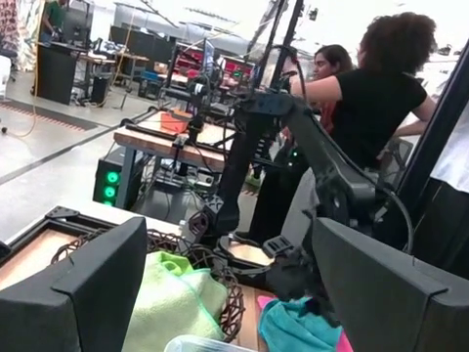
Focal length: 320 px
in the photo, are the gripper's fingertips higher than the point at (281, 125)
No.
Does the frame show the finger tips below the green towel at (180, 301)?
No.
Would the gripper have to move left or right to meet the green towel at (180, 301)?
Left.
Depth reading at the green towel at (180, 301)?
17.6 inches.
